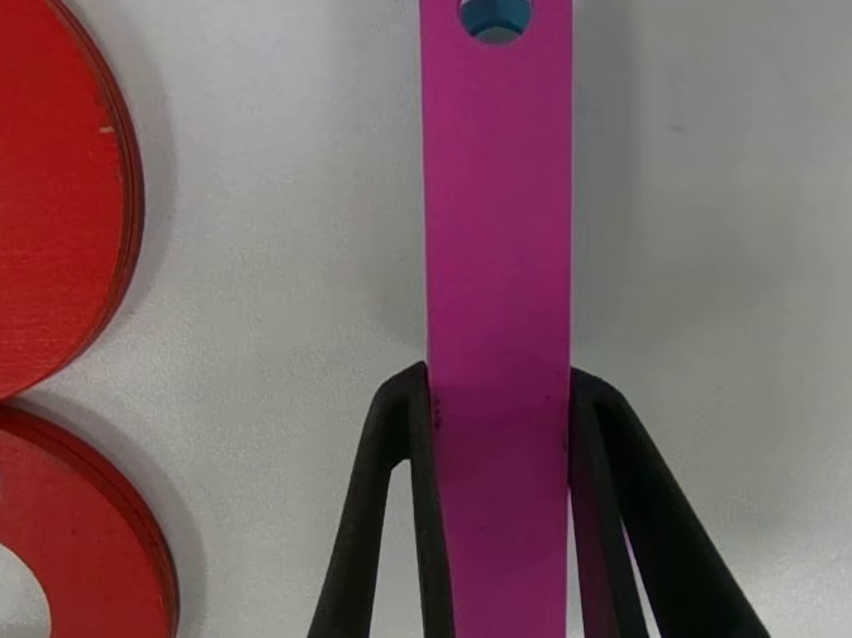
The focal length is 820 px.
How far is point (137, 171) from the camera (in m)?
0.12
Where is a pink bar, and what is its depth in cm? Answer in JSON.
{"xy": [495, 233], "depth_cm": 10.5}
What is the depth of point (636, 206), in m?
0.12
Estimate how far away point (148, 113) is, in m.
0.12
